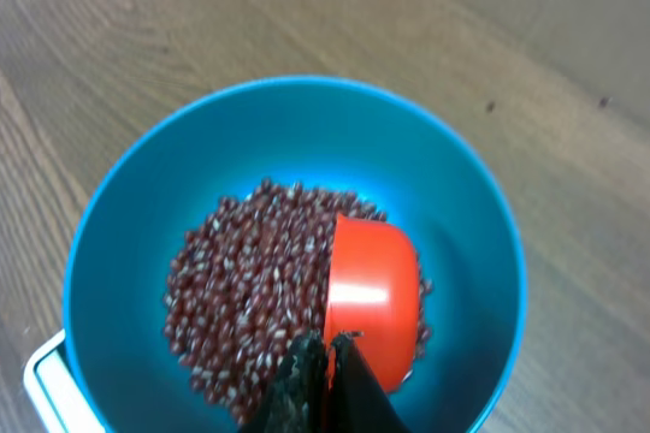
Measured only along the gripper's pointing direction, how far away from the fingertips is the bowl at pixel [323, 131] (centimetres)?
12.9

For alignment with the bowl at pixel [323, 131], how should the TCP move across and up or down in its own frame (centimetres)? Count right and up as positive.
-0.7, 2.6

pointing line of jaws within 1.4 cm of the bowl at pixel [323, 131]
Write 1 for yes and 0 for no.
0

